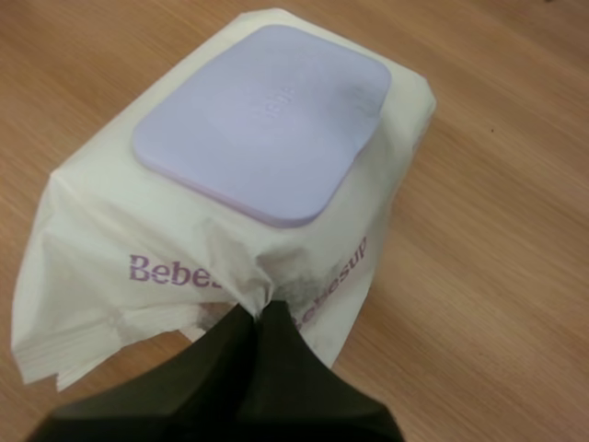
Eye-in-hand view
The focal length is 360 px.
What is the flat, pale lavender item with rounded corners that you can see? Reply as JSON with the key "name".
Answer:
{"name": "plastic lid"}
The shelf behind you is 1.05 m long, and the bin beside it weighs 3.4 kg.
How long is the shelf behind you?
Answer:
The shelf behind you is 1.05 m long.
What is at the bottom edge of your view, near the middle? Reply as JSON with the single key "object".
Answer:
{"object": "black gripper fingers"}
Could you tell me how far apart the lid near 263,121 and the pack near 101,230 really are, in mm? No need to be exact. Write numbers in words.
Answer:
Sixty-six millimetres.
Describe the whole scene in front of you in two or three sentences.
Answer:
A white soft pack with a pale purple plastic lid and purple lettering sits over a wood-grain surface. Dark gripper fingers at the bottom of the view are pinching the crumpled end of the pack. The rest of the surface is mostly clear.
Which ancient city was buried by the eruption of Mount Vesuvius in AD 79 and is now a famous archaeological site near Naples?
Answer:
Pompeii
